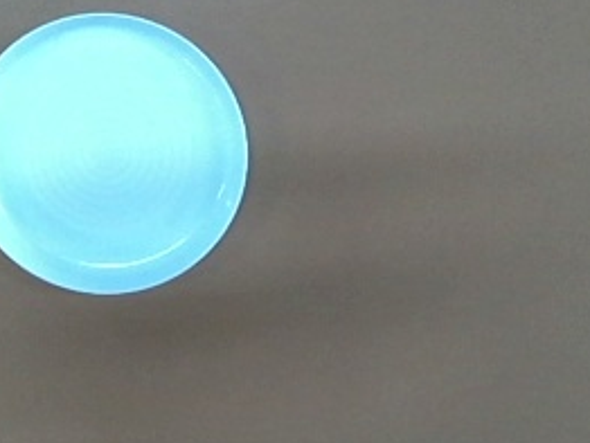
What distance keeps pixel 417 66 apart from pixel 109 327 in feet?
0.899

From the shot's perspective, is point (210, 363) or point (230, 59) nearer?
point (230, 59)

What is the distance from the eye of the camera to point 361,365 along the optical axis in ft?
2.079

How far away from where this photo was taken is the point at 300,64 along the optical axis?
0.574m

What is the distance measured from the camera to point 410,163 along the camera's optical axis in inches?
23.71

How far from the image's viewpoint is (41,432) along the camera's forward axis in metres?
0.611

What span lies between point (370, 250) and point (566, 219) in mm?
139

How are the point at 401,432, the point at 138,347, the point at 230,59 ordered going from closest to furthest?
1. the point at 230,59
2. the point at 138,347
3. the point at 401,432

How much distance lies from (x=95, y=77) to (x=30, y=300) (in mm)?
161

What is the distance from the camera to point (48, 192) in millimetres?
564

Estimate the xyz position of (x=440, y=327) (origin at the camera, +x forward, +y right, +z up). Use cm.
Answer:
(63.5, 10.1, -7.5)

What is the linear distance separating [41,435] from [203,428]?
116 mm

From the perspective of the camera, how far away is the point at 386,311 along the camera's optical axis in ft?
2.054

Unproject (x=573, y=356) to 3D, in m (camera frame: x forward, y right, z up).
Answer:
(0.656, 0.199, -0.098)

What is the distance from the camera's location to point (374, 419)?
2.117 ft

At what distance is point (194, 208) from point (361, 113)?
0.128m

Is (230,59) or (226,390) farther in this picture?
(226,390)

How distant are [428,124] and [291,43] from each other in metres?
0.108

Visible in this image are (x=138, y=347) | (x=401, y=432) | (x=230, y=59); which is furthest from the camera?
(x=401, y=432)

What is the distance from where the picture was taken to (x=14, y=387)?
59.9 cm

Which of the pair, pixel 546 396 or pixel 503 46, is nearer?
pixel 503 46

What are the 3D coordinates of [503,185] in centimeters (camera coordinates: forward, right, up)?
(61.6, 14.1, 2.5)

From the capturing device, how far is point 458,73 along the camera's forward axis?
1.943 ft
